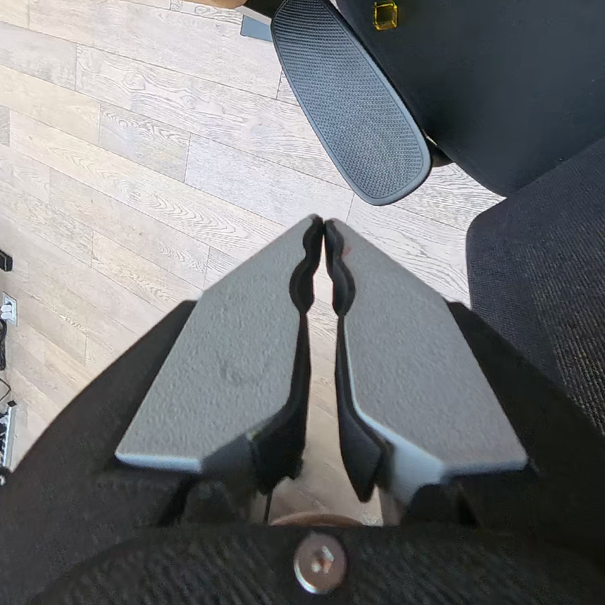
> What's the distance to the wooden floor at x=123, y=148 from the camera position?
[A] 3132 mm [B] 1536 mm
[B]
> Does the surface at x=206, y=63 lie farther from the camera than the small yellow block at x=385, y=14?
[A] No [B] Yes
[B]
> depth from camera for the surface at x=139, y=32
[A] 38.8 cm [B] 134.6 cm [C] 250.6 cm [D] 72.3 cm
[B]
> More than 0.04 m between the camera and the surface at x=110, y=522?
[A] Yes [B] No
[A]
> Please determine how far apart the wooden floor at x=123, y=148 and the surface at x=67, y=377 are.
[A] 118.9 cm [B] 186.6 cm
[A]
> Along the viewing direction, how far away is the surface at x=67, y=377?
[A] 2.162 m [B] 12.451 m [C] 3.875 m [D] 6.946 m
[A]
